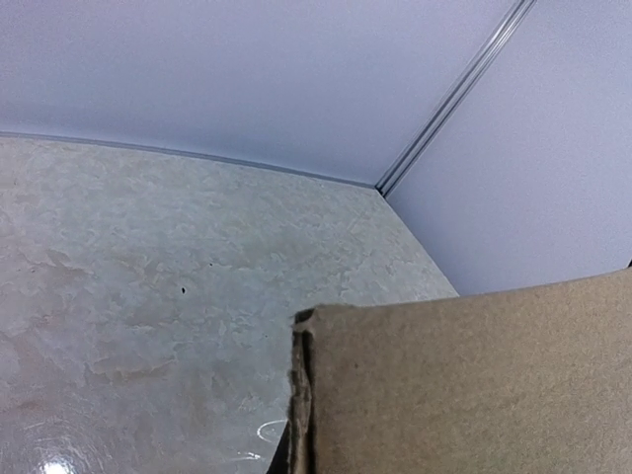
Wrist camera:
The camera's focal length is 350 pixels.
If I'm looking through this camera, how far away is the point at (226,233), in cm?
42.6 cm
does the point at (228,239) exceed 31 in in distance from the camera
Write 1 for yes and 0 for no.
0
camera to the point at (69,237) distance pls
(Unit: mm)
289 mm
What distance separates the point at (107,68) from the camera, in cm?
36.4 cm
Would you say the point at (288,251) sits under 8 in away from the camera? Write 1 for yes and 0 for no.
0
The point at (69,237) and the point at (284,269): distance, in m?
0.259 m
